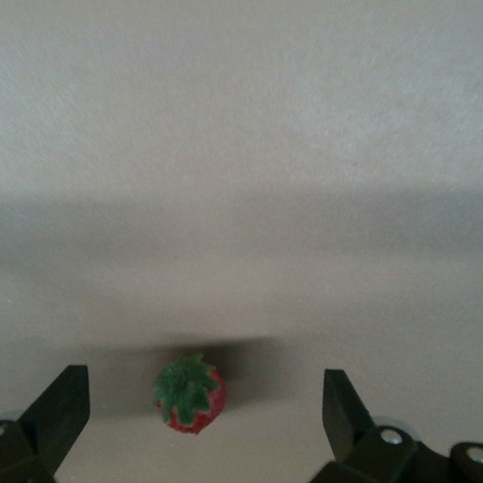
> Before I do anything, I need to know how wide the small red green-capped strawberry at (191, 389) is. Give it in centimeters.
3.1 cm
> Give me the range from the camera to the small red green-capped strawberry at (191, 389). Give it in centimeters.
17.2 cm
